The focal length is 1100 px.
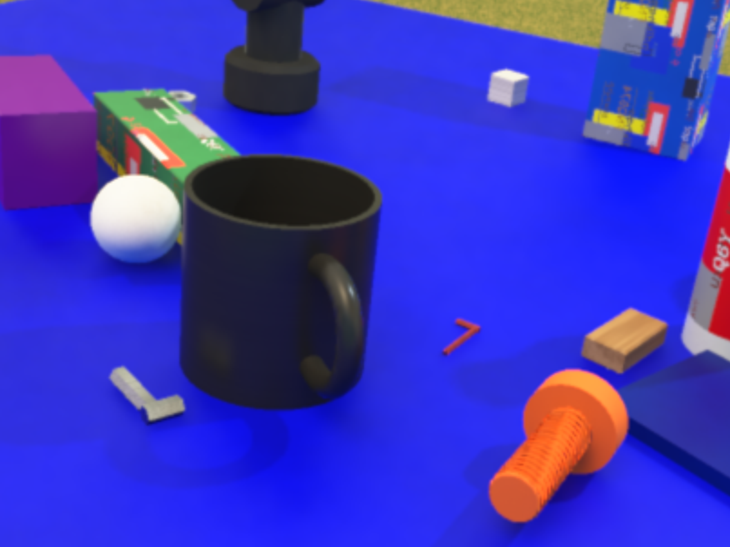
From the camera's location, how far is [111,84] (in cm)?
80.4

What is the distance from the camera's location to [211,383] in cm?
44.7

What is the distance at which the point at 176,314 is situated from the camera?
1.667ft

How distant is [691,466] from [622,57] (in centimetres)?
41.6

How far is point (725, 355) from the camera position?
50.7 centimetres

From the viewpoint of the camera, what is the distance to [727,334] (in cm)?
50.3

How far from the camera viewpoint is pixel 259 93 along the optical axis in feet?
2.52

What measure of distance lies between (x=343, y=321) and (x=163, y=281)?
0.17m

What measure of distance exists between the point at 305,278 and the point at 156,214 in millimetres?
136

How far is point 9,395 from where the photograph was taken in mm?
437

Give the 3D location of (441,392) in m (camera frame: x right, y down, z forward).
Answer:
(0.032, 0.051, 0.468)

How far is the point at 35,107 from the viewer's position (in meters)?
0.58

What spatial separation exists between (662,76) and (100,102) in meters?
0.38

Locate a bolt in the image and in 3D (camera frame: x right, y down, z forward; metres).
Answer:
[558, 442], at (0.070, 0.061, 0.393)

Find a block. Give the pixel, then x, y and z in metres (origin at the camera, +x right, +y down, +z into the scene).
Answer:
(508,87), at (0.111, -0.144, 0.852)

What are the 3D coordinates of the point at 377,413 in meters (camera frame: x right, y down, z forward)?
(0.005, 0.057, 0.449)
